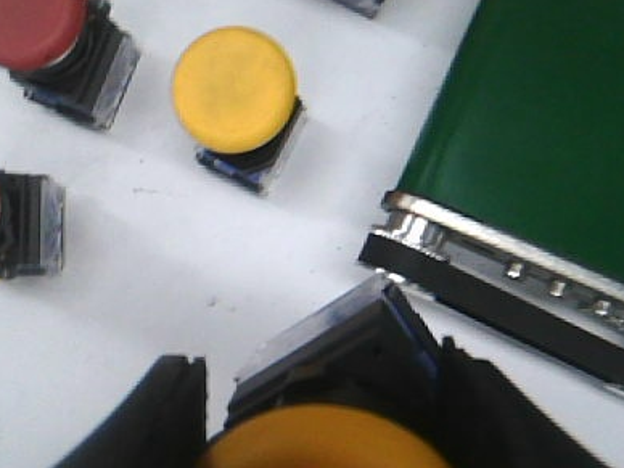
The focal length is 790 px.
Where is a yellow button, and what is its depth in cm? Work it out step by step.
Pixel: (235, 74)
Endpoints: (178, 117), (291, 61)
Apparent size = sqrt((291 - 178)^2 + (117 - 61)^2) = 126 px
True size: about 3.8 cm
Distance from the camera = focal length * true size / apparent size = 790 * 3.8 / 126 = 23.8 cm
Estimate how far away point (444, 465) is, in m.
0.095
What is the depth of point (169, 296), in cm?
31.0
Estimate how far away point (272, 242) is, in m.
0.311
